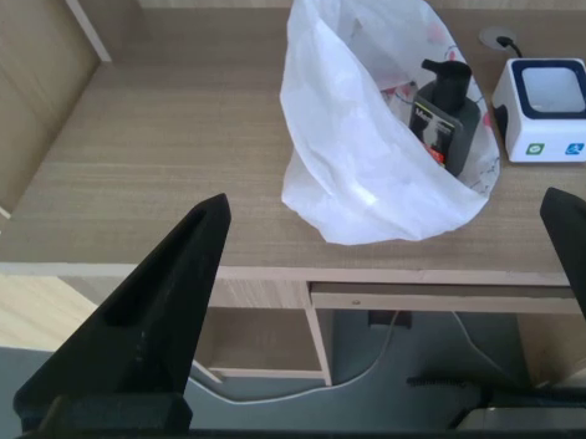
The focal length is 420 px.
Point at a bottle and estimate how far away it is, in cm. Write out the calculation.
Position in the image: (447, 115)
Opposite edges: (412, 108), (478, 124)
Apparent size = √((478 − 412)² + (124 − 108)²) = 68 px
Real size ≈ 6.4 cm
Depth = focal length × real size ÷ apparent size = 420 × 6.4 ÷ 68 = 39.5 cm
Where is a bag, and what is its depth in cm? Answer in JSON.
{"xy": [368, 189], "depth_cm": 37.4}
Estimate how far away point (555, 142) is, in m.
0.448
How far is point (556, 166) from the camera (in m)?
0.475
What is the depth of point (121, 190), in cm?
45.8
